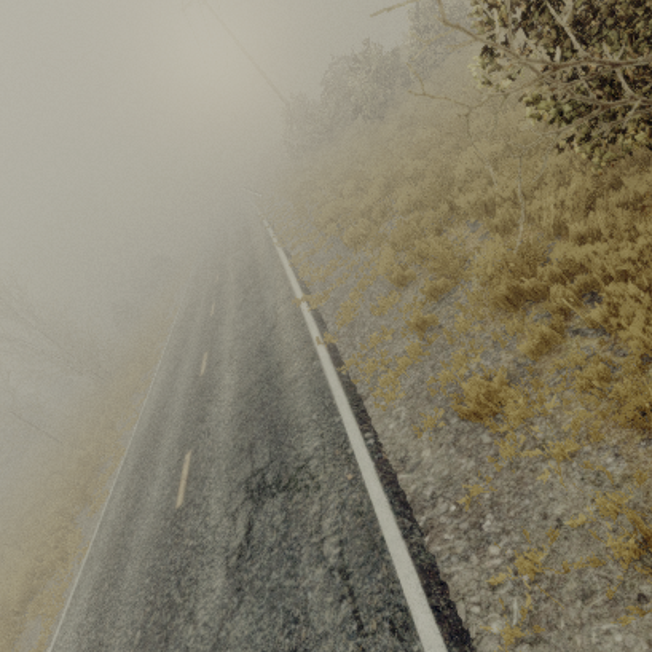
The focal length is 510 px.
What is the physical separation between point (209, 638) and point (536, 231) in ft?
22.3

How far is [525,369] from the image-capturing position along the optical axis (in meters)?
5.48

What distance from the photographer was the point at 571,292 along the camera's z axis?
17.7 ft

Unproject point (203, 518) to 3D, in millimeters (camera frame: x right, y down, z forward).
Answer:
(-1944, 3058, 7779)

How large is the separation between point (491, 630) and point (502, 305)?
3.67m

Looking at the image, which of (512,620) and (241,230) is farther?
(241,230)

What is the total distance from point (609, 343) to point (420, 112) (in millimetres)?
14526

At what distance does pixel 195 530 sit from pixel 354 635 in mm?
4166

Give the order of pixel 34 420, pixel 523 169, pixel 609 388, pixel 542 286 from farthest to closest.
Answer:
1. pixel 34 420
2. pixel 523 169
3. pixel 542 286
4. pixel 609 388

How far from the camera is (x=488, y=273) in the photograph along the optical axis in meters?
6.42

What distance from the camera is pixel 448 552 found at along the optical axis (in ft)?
14.5

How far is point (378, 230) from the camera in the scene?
11678 mm

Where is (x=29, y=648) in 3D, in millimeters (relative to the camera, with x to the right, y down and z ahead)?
(-6239, 6780, 10030)

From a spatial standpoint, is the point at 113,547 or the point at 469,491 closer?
the point at 469,491

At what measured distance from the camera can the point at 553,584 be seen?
143 inches

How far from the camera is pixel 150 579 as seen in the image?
759 cm

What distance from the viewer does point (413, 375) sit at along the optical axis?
6952 mm

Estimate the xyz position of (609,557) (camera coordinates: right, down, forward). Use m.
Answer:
(1.92, 1.58, 3.44)

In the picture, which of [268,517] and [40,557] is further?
[40,557]

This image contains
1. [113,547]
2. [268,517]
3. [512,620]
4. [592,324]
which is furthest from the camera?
[113,547]
